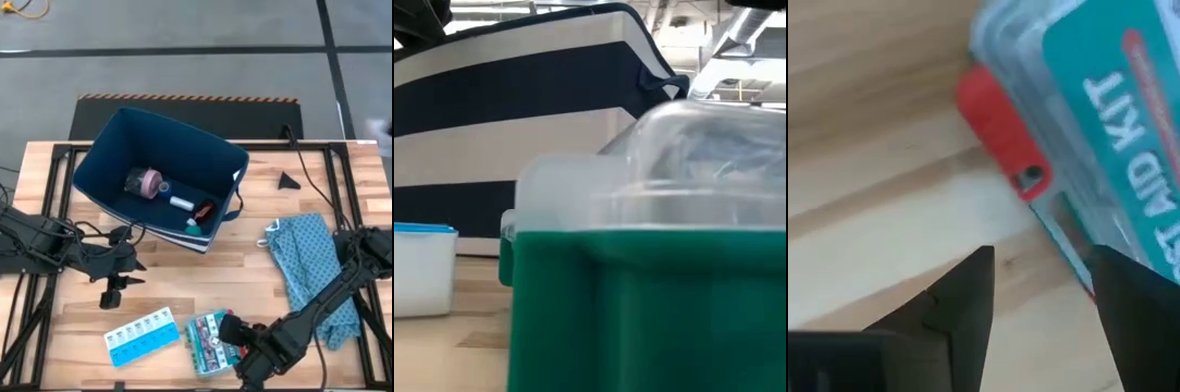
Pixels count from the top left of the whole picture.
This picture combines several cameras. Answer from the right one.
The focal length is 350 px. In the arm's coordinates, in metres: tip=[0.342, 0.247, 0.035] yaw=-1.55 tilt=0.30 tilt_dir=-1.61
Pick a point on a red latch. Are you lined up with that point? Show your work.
Red latch: at (1004, 130)
Spot straight below the gripper: (1001, 200)
Offset right in the picture ≈ -0.008 m
Offset up in the picture ≈ 0.037 m
Picture right, in the arm's axes = (cos(yaw), sin(yaw)) = (cos(-1.55), sin(-1.55)) = (0.021, -1.000)
Picture up, in the arm's axes = (-sin(yaw), cos(yaw)) = (1.000, 0.021)
Move = offset right × picture right + offset up × picture up = -0.008 × (0.021, -1.000) + 0.037 × (1.000, 0.021) = (0.037, 0.009) m
New position = tip + move = (0.342, 0.247) + (0.037, 0.009) = (0.379, 0.256) m
Length of the move = √(0.037² + 0.009²) = 0.038 m
Lined up (within 0.02 m)? 0.038 ≥ 0.02, so no
